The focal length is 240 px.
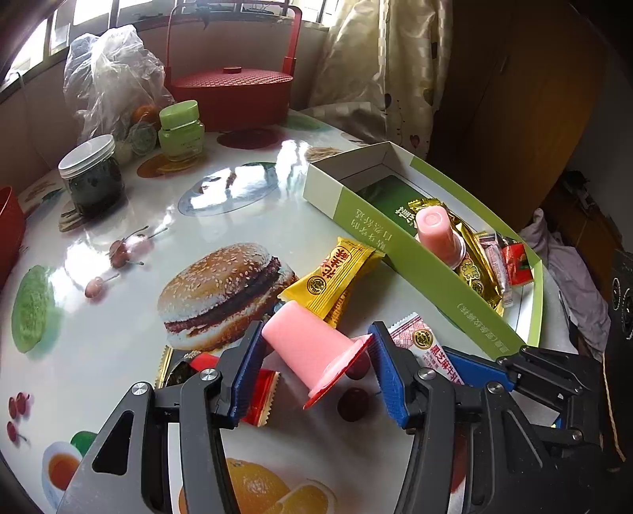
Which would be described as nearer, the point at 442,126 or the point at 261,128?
the point at 261,128

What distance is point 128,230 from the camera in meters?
0.163

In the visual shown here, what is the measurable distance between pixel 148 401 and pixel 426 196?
308 mm

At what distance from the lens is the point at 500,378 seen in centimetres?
9.9

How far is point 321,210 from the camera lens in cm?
20.7

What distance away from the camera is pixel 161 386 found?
87 millimetres

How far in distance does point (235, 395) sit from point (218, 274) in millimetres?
102

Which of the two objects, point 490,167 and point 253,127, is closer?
point 253,127

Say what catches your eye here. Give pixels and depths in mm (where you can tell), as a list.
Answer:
- red wrapped candy [261, 392]: 100 mm
- yellow packet [336, 277]: 148 mm
- green jar [182, 131]: 212 mm
- plastic bag [111, 79]
- pink jelly cup [305, 348]: 99 mm
- white lid [86, 154]

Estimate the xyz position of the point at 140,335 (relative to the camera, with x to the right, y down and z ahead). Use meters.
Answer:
(-0.107, 0.043, 0.117)

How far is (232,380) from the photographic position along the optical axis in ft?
0.238

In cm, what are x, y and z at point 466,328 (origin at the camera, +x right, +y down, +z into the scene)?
(11.7, 4.9, 15.7)

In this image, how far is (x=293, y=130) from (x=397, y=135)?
37.1 centimetres

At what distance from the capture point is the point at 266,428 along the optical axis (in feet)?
0.339

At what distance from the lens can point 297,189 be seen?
0.228m

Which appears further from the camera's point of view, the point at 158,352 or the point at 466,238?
the point at 466,238

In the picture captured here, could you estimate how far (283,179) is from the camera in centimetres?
23.6

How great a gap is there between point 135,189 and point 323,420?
26.6 cm
